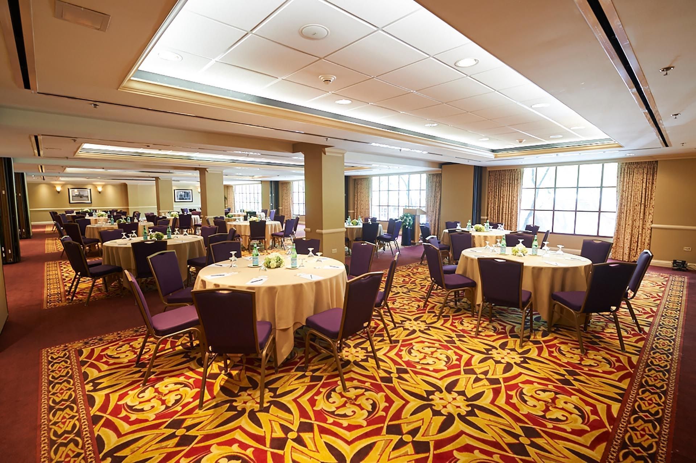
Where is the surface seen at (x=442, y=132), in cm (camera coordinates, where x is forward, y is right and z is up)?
(665, 190, 200)

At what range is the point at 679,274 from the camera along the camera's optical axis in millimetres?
7113

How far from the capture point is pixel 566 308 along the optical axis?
12.8ft

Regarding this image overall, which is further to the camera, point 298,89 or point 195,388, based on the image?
point 298,89

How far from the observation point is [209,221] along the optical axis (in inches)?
436

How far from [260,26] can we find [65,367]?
141 inches

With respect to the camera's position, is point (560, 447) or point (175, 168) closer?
point (560, 447)

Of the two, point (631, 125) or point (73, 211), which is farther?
point (73, 211)

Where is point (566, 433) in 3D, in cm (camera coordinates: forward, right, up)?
(232, 153, -141)

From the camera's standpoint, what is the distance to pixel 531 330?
396 centimetres

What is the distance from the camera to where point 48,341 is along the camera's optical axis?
3.73 metres

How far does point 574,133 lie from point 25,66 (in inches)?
319

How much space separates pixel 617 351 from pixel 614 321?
40 cm

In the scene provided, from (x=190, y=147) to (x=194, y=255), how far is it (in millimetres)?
2268

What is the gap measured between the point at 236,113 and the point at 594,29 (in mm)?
3707

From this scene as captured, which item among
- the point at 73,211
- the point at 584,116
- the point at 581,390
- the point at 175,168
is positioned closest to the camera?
the point at 581,390

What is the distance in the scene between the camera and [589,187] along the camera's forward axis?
957 centimetres

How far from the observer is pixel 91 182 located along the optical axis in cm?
1894

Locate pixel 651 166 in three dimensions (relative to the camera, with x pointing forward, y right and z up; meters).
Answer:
(8.25, 7.56, 1.63)

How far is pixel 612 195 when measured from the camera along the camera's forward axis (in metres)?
9.43

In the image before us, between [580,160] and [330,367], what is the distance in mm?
9369

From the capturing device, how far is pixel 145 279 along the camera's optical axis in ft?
20.9

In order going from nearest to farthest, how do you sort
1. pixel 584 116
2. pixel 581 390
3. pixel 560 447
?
1. pixel 560 447
2. pixel 581 390
3. pixel 584 116
